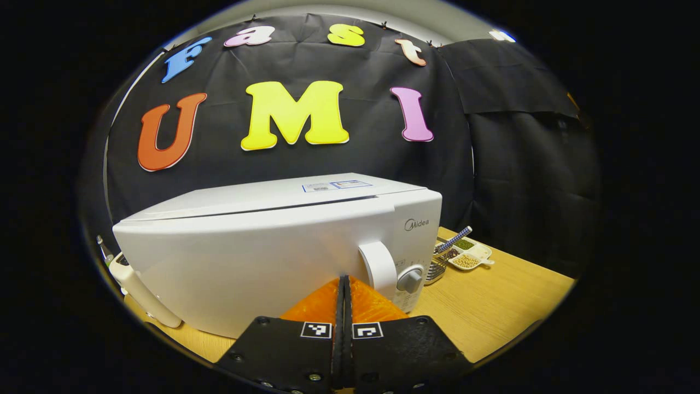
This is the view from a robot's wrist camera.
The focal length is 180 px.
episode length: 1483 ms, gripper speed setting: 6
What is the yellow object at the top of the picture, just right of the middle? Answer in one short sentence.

It is a yellow letter S.

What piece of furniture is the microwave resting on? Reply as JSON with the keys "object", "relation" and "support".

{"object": "microwave", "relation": "on", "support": "table"}

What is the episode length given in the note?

1483 ms

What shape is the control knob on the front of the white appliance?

Round

I'm trying to tell which is farther from the camera, the point at <225, 230> or the point at <406, 220>.

point at <406, 220>

